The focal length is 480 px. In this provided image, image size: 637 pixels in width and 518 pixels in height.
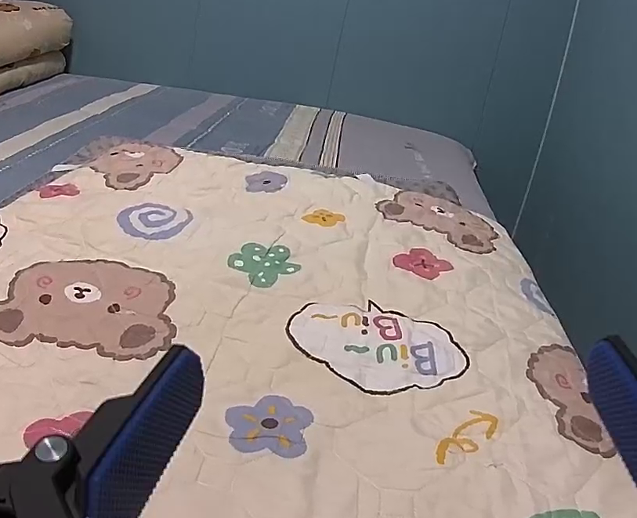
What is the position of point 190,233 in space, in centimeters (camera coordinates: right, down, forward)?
(-18.6, -3.3, 68.3)

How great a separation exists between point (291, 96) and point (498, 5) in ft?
2.900

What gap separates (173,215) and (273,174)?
24.1 cm

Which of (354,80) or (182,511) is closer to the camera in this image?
(182,511)

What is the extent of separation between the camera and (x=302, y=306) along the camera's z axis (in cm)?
57.4

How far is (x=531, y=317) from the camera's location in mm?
595

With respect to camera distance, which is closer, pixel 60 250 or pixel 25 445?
pixel 25 445

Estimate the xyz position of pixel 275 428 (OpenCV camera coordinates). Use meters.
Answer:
(-0.041, 0.149, 0.408)

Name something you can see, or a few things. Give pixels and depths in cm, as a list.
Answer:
- white speech bubble (378,346): 52.1 cm
- cream bear quilt (269,306): 56.9 cm
- bed (205,118): 144.7 cm

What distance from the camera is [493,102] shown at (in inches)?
67.18

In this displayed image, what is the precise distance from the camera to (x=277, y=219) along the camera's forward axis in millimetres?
755

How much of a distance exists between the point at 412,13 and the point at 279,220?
1.275 m

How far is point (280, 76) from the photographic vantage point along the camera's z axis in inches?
70.63

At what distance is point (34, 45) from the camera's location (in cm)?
152.3

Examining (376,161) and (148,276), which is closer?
(148,276)

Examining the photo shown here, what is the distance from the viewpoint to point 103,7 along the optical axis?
1.745m

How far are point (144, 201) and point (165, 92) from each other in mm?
1160

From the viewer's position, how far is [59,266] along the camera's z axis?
56.0 cm
